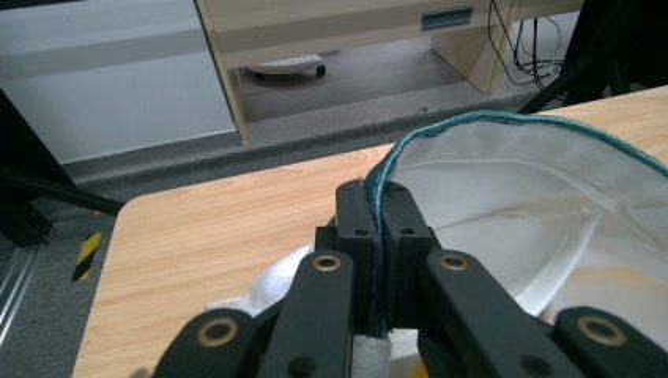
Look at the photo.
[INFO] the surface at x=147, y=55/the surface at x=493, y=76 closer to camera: The surface at x=147, y=55
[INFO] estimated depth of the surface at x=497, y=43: 5 ft
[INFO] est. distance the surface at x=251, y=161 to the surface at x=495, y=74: 4 ft
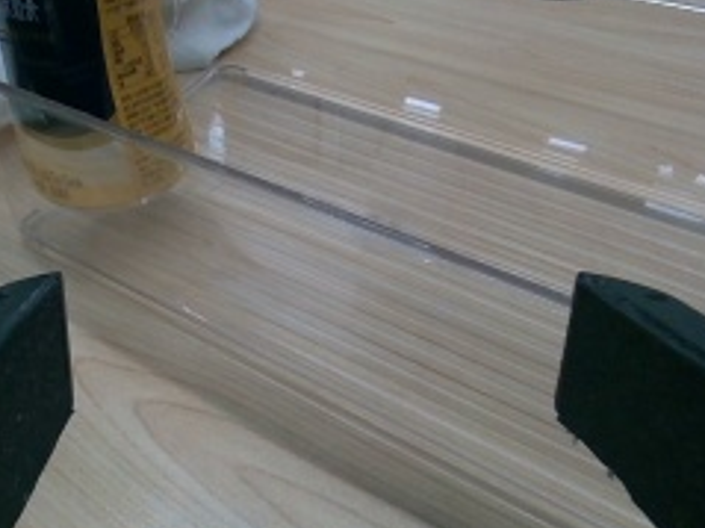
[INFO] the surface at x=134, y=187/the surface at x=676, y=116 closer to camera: The surface at x=134, y=187
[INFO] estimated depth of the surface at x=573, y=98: 1 ft
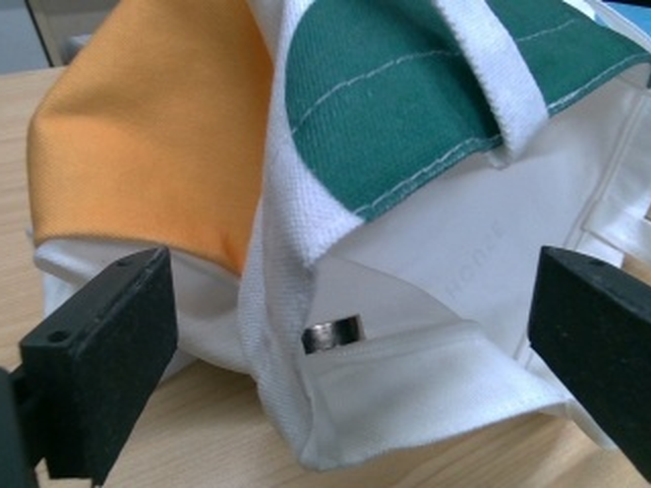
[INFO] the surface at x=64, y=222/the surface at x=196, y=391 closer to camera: The surface at x=64, y=222
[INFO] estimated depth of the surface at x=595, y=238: 1 ft
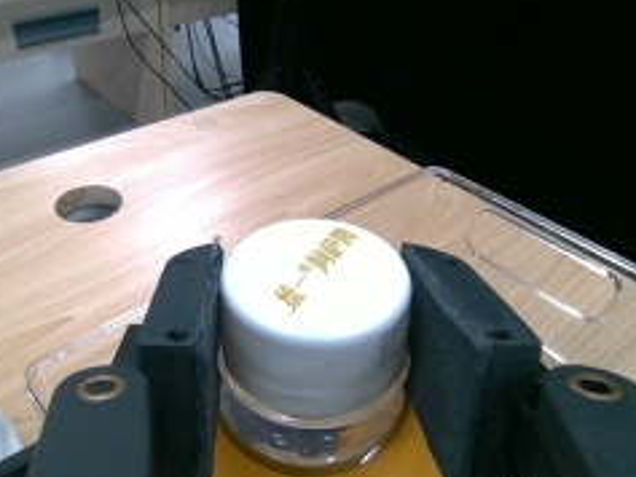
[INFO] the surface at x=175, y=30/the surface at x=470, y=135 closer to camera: The surface at x=470, y=135
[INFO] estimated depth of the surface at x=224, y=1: 5 ft
